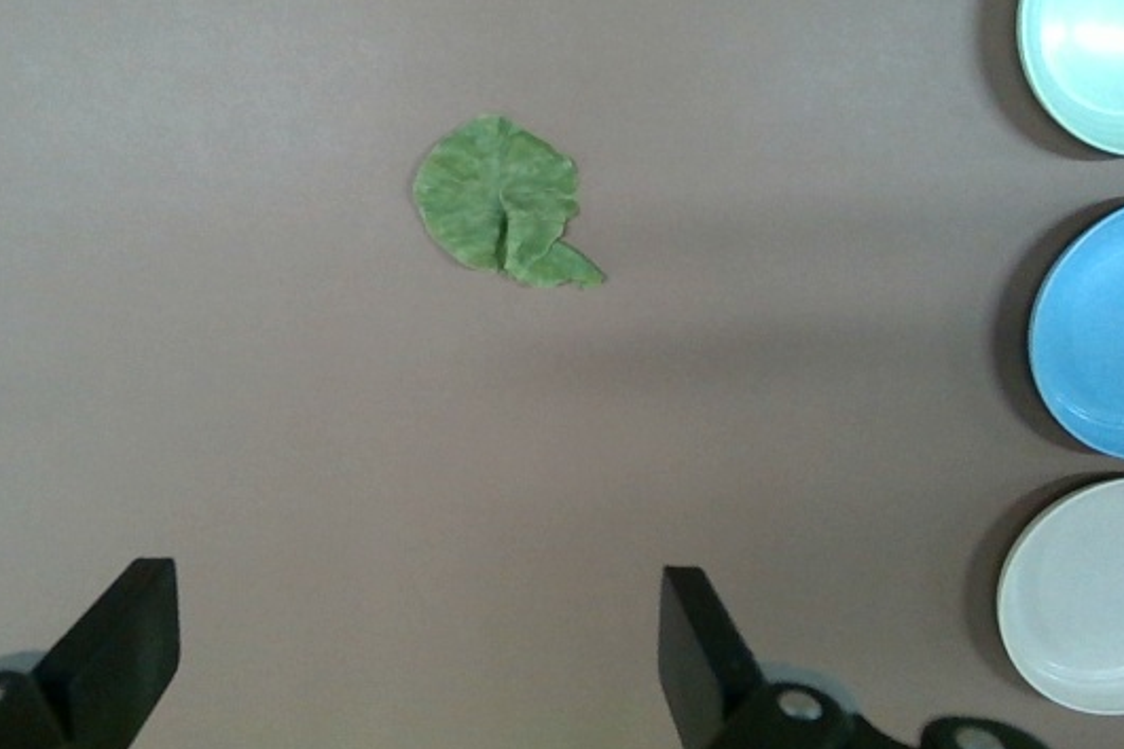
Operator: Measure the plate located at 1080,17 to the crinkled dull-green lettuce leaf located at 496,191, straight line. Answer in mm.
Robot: 418 millimeters
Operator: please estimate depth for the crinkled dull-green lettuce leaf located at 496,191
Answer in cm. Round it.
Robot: 59 centimeters
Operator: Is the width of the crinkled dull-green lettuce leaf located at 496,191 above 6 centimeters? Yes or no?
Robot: yes
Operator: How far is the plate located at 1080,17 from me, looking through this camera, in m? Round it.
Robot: 0.56 meters
